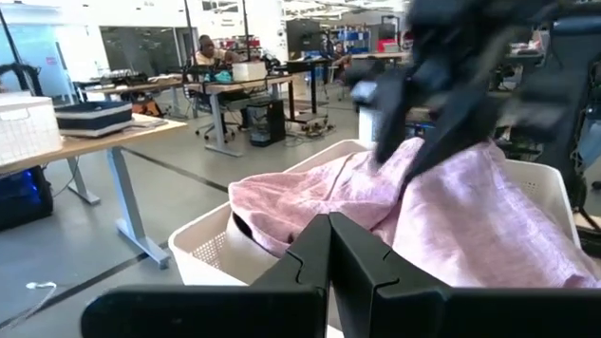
[INFO] 3D distance between the spot at pixel (31, 177) and the spot at pixel (192, 67): 1.87m
[INFO] viewer distance to the spot at pixel (125, 119): 1.58m
[INFO] 3D dist the spot at pixel (65, 298) to the spot at pixel (41, 159): 0.79m
[INFO] the spot at pixel (65, 298) distance to camera: 1.55m
[INFO] the spot at pixel (92, 324) distance from the spot at pixel (125, 119): 1.80m
